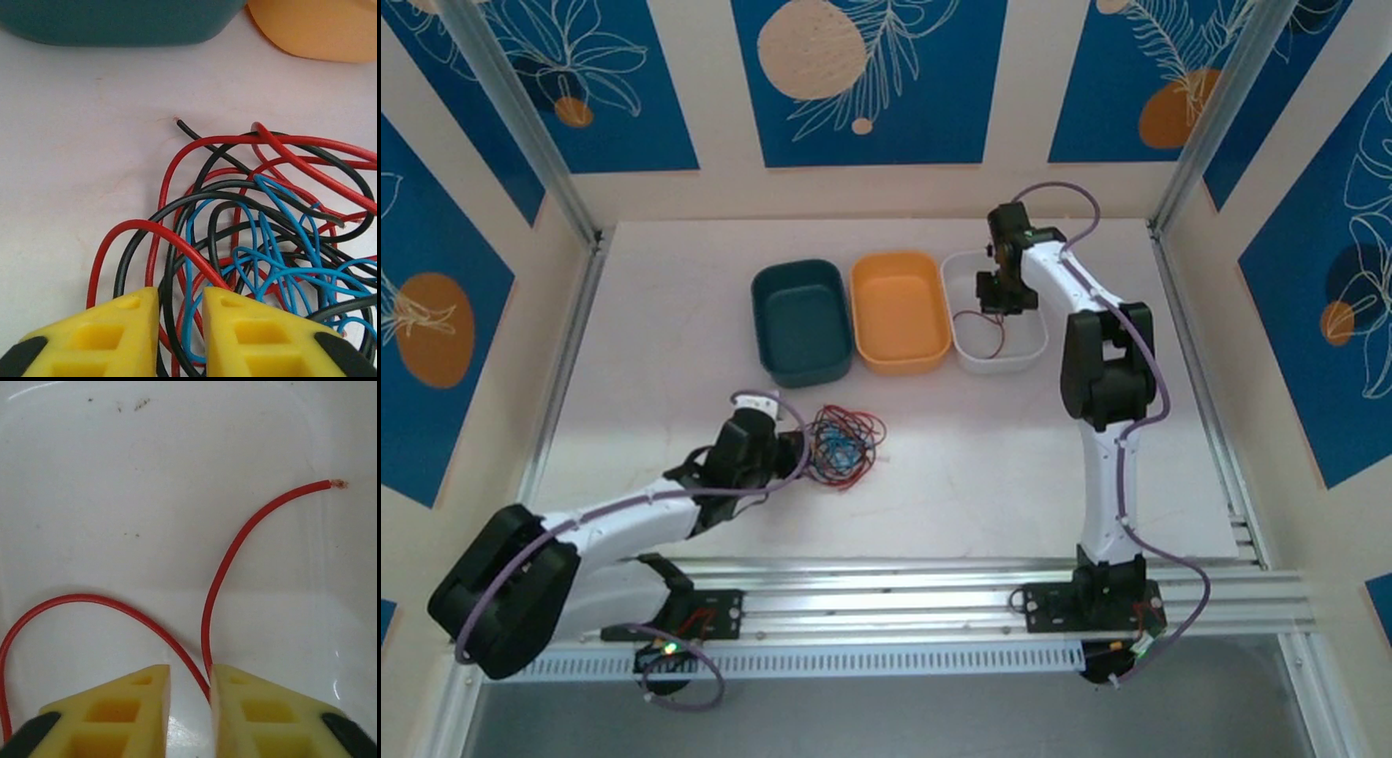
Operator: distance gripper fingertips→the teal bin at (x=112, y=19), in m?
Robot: 0.116 metres
